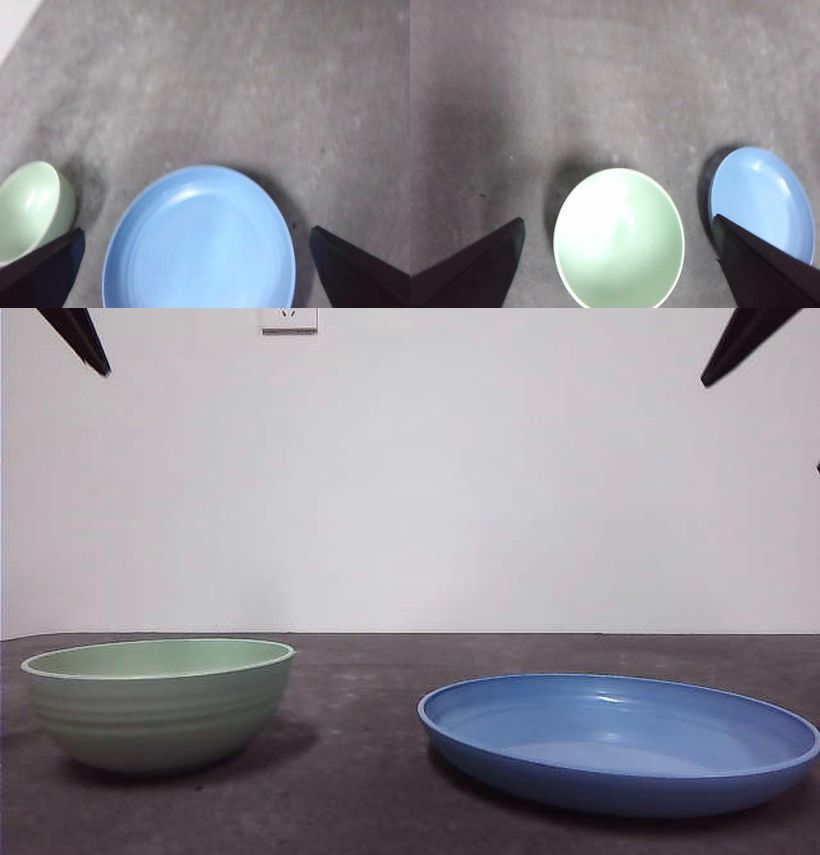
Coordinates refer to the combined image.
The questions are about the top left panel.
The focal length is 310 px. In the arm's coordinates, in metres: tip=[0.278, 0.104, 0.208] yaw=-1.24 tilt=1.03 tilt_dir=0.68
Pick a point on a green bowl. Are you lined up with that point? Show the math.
Green bowl: pixel (28, 212)
Where the gripper would land if it went straight down: (306, 303)
Gap right in the picture ≈ -0.376 m
Gap up in the picture ≈ 0.145 m
Picture right, in the arm's axes = (cos(yaw), sin(yaw)) = (cos(-1.24), sin(-1.24)) = (0.325, -0.946)
Picture up, in the arm's axes = (-sin(yaw), cos(yaw)) = (0.946, 0.325)
Move = gap right × picture right + gap up × picture up = -0.376 × (0.325, -0.946) + 0.145 × (0.946, 0.325) = (0.015, 0.403) m
Target = tip + move = (0.278, 0.104) + (0.015, 0.403) = (0.293, 0.507) m
Length of the move = √(0.015² + 0.403²) = 0.403 m
Lined up (within 0.02 m)? 0.403 ≥ 0.02, so no
